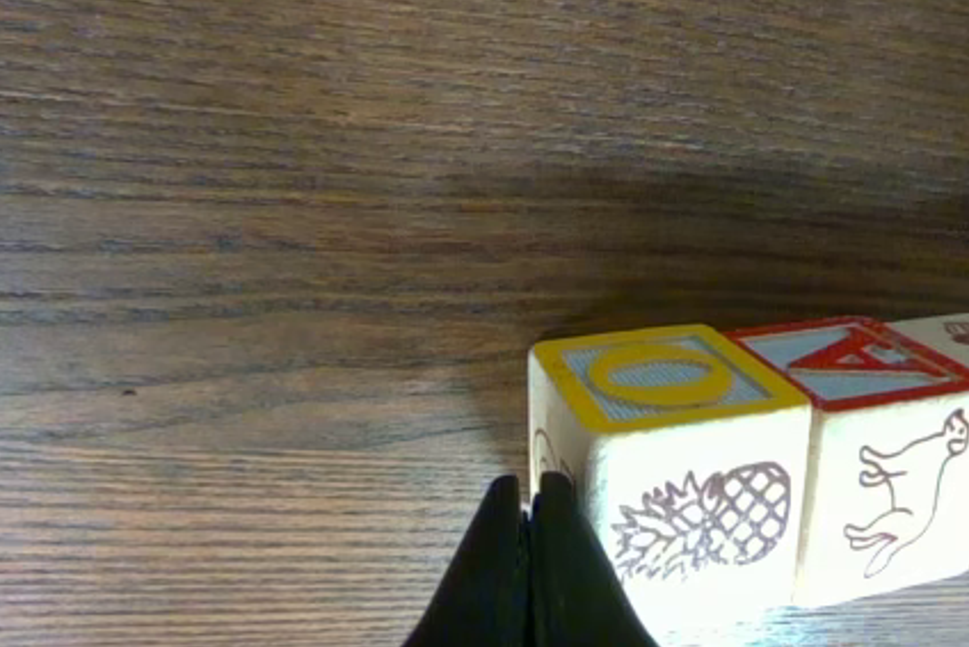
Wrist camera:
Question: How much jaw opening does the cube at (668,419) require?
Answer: Roughly 3.0 centimeters

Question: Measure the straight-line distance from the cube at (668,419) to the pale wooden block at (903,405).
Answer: Roughly 3.3 centimeters

